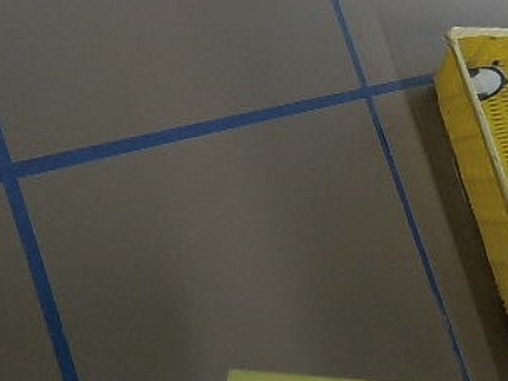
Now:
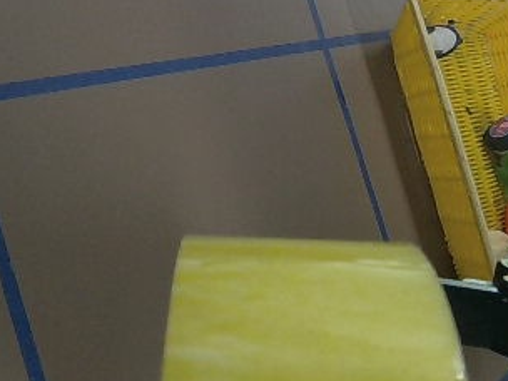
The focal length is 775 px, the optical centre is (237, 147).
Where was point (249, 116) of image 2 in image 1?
[293, 169]
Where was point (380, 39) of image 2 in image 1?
[423, 83]
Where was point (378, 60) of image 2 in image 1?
[422, 105]
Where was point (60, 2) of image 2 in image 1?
[107, 71]
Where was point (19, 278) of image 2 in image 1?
[70, 343]
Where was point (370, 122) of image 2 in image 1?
[415, 168]
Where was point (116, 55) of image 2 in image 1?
[161, 119]
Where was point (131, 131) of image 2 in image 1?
[176, 192]
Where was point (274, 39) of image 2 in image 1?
[316, 91]
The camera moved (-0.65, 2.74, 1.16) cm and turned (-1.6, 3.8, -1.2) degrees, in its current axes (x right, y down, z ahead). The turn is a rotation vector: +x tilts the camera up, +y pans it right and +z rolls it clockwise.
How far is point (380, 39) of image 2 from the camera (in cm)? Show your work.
Match in image 1: (423, 83)
Lens distortion: small
Corrected for the turn = (423, 83) rotated by (1.6, -3.8, 1.2) degrees = (371, 66)
Parallax in y = 66 − 39 = 27 px
Pixels from centre = 66 − 147 = -81 px
Depth = (focal length × move down − pixels from centre × move ahead) ÷ parallax = (775 × 2.74 − (-81) × 1.16) ÷ 27 = (2123.5 − (-93.96)) ÷ 27 = 2217.46 ÷ 27 = 82.1 cm
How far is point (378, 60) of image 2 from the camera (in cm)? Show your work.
Match in image 1: (422, 105)
Lens distortion: small
Corrected for the turn = (422, 105) rotated by (1.6, -3.8, 1.2) degrees = (370, 87)
Parallax in y = 87 − 60 = 27 px
Pixels from centre = 87 − 147 = -60 px
Depth = (focal length × move down − pixels from centre × move ahead) ÷ parallax = (775 × 2.74 − (-60) × 1.16) ÷ 27 = (2123.5 − (-69.6)) ÷ 27 = 2193.1 ÷ 27 = 81.2 cm
